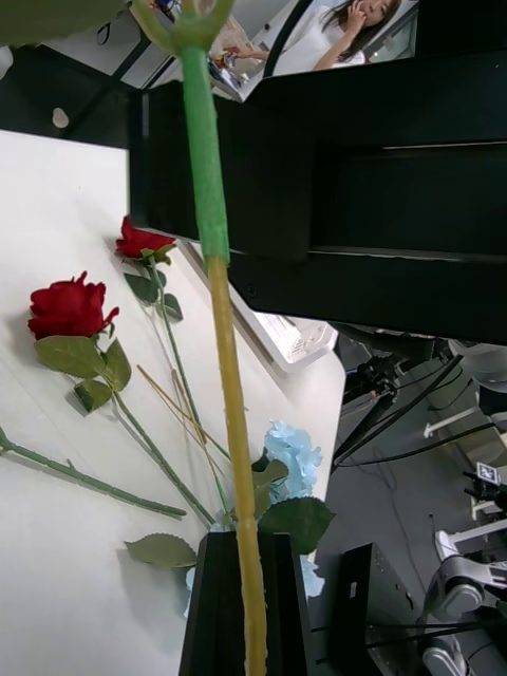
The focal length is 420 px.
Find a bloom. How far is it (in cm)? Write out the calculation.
Pixel: (73, 306)
Endpoints: (29, 325), (103, 298)
Span in pixels = √((103 - 29)² + (325 - 298)²) = 79 px
True span ≈ 7.6 cm
Depth = focal length · true span / span in pixels = 420 · 7.6 / 79 = 40.4 cm
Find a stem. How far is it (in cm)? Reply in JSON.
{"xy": [164, 466], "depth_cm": 45.3}
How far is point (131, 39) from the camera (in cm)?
262.6
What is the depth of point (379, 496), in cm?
301.4
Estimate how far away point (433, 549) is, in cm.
332.0
